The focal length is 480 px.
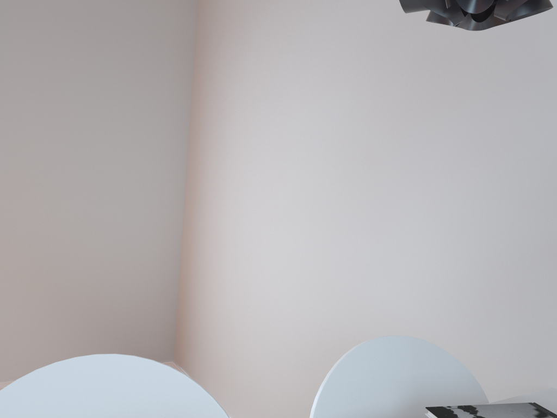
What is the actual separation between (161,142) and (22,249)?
3.11 feet

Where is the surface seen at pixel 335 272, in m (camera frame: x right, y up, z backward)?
(0.24, -0.24, -1.66)

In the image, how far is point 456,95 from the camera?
49.8 inches

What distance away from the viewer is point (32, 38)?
2470 millimetres

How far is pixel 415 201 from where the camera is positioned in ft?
4.47

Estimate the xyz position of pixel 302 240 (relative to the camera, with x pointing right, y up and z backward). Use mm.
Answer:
(145, -140, -1836)

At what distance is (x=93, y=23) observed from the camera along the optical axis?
2.61 m

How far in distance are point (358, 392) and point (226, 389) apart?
1.60 metres

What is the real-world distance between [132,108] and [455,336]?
214cm

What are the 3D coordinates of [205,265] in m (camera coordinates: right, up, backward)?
(-0.32, -0.34, -2.61)

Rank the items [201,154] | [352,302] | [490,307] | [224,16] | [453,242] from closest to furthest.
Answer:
1. [490,307]
2. [453,242]
3. [352,302]
4. [224,16]
5. [201,154]

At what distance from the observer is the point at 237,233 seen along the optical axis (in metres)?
2.30

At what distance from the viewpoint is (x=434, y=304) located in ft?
4.23

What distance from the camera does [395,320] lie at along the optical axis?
1.41 meters

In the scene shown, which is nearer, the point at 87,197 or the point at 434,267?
the point at 434,267

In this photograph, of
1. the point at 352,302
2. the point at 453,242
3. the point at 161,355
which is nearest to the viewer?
the point at 453,242

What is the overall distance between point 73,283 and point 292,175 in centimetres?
147

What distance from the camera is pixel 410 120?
1395 mm

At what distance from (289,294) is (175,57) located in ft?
5.48

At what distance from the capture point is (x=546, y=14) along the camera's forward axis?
107cm

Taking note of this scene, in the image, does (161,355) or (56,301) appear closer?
(56,301)

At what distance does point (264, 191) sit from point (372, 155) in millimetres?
676

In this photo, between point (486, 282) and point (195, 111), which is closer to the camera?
point (486, 282)
